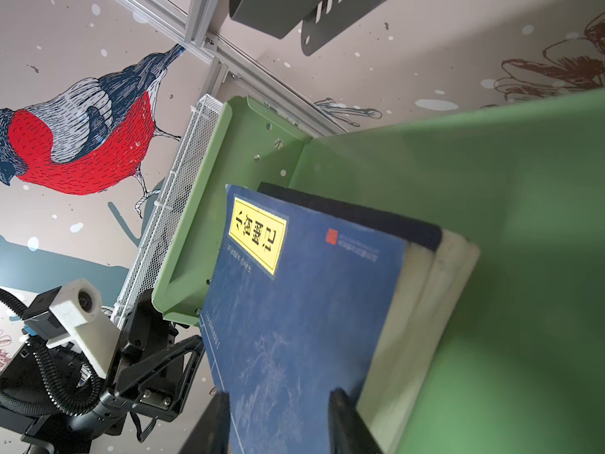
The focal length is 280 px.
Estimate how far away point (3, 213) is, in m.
0.50
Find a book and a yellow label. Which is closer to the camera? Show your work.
Book: at (337, 283), depth ≈ 11.3 cm
Yellow label: at (257, 228), depth ≈ 18.9 cm
Comparison: 11.3 < 18.9
Closer: book
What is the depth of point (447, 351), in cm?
11.0
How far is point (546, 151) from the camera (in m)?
0.10
